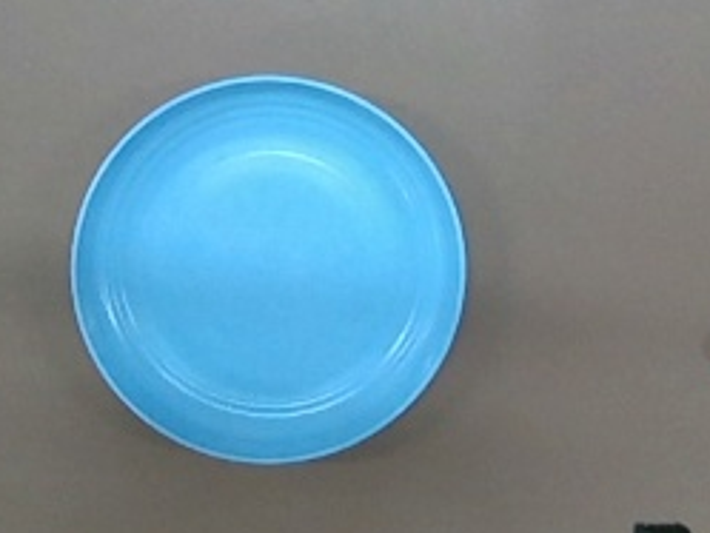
What distance is the blue plate from the camera at (metres)? -> Roughly 0.575 m
How much is the width of the blue plate (metres)? -> Roughly 0.198 m
